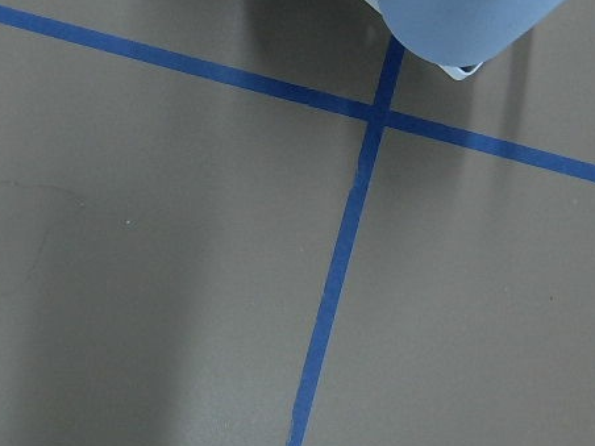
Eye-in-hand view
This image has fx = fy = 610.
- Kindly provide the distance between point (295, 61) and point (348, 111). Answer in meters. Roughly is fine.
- 0.04 meters
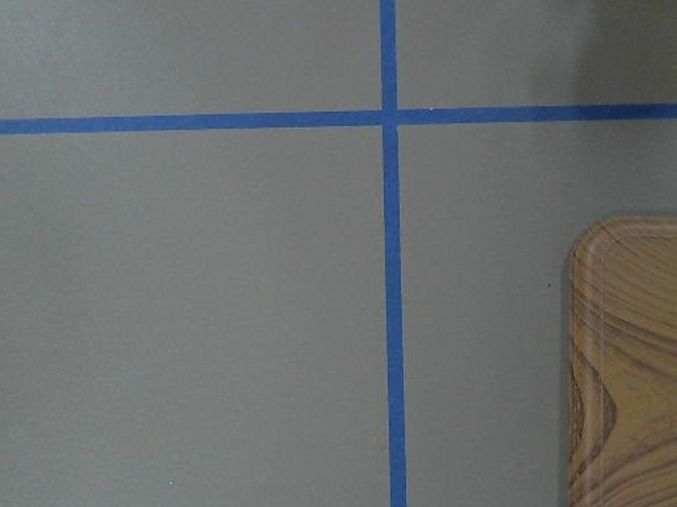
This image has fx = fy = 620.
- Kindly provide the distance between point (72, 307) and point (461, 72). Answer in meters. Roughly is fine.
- 0.29 meters
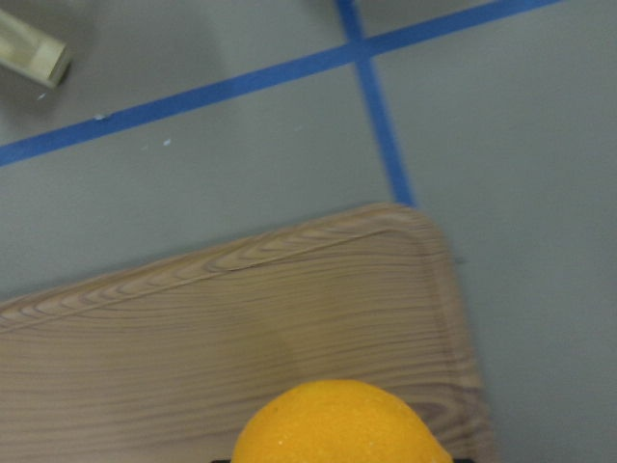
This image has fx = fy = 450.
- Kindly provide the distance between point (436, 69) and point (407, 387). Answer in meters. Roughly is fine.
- 0.16 meters
